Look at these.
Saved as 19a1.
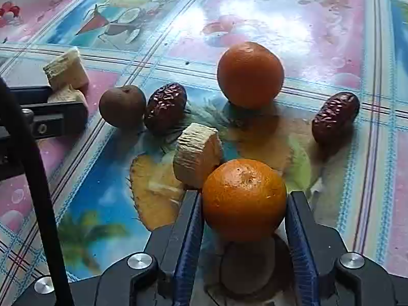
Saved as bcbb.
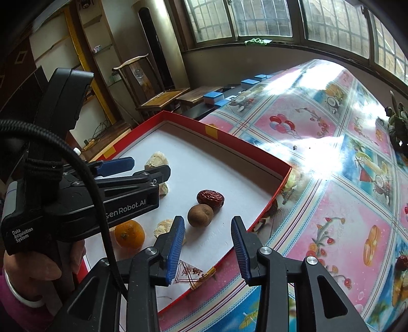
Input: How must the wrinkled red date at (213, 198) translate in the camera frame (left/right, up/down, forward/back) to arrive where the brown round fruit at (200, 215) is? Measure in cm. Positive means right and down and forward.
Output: (-1.2, 1.4, -1.4)
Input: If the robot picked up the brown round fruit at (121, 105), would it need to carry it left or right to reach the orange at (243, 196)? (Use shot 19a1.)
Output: right
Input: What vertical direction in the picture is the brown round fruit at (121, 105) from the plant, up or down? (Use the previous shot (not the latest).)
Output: up
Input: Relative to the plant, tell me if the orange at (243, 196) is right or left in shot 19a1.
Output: right
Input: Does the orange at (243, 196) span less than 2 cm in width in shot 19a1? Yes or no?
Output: No.
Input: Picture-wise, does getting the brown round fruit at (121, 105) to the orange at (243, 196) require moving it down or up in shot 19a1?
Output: down
